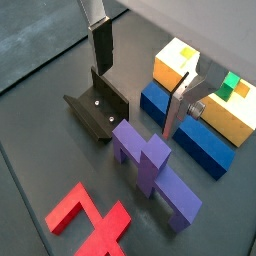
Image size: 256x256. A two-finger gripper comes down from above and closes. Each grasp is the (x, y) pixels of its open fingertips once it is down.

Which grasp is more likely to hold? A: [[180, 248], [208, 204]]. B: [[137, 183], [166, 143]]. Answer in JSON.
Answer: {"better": "B", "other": "off_balance"}

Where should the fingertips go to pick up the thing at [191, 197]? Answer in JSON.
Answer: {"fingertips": [[133, 181], [170, 146]]}

